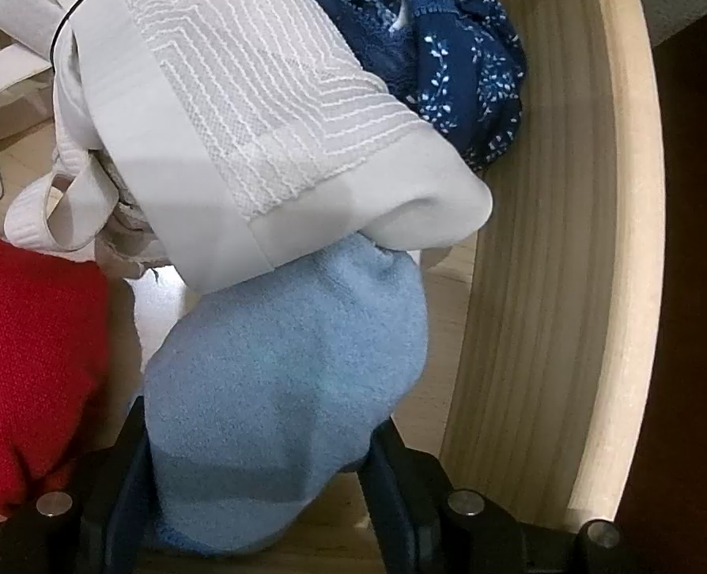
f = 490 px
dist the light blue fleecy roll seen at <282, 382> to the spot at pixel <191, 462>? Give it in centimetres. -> ~2.6cm
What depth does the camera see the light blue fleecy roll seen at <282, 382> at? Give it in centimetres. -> ~9.0cm
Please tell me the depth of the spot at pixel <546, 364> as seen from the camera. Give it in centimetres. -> ~12.7cm
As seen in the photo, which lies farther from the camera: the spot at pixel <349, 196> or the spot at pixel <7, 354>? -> the spot at pixel <7, 354>
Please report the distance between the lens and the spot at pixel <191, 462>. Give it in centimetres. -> ~8.9cm
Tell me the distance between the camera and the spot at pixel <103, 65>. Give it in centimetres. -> ~7.2cm
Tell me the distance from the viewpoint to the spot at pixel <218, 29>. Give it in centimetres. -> ~7.4cm
